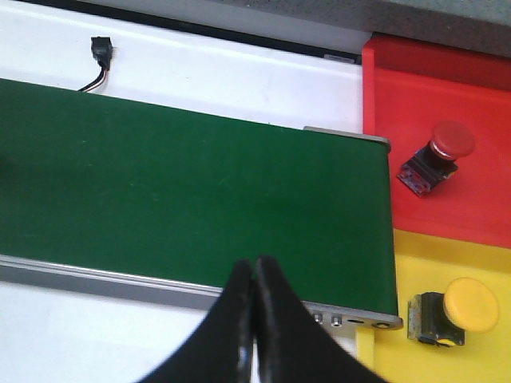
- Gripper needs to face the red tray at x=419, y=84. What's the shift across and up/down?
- 0.198 m to the right, then 0.013 m up
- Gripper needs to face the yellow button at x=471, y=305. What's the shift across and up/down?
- 0.147 m to the right, then 0.105 m down
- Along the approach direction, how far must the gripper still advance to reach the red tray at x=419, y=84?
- 0.402 m
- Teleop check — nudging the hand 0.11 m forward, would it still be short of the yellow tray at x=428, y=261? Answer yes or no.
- yes
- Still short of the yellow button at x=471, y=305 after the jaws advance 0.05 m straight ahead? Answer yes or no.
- yes
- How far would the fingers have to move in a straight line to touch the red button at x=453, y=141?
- 0.296 m
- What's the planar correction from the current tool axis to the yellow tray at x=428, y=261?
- 0.158 m to the right, then 0.127 m down
